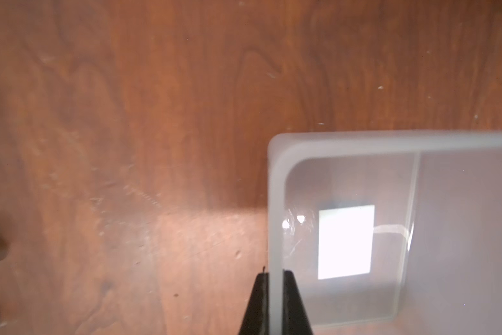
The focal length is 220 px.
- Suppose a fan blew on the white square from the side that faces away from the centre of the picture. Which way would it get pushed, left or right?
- left
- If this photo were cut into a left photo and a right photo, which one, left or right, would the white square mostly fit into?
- right
